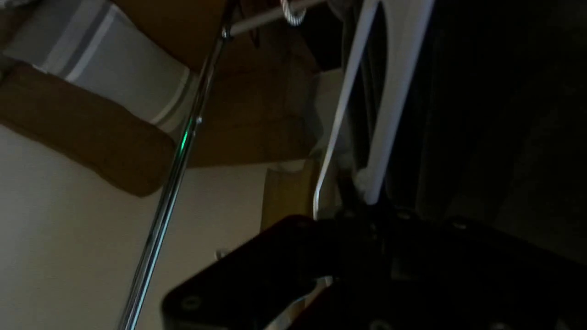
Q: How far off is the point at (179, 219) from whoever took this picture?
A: Approx. 1.67 meters.
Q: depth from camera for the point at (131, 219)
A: Approx. 1.59 meters.
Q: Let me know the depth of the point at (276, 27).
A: Approx. 1.27 meters.
